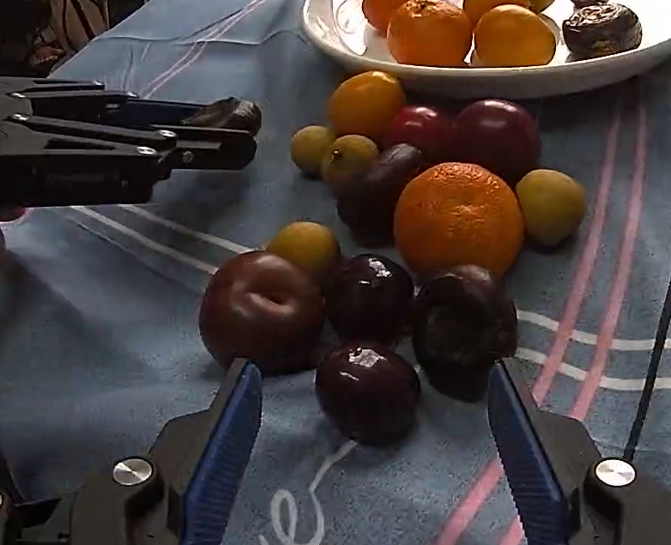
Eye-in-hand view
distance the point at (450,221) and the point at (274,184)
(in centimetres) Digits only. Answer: 11.2
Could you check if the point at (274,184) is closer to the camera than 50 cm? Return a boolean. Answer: True
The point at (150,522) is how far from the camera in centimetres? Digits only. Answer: 7.3
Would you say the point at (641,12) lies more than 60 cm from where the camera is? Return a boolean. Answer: False
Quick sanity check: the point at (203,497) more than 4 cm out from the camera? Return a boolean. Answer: True
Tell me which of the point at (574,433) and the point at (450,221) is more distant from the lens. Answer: point at (450,221)
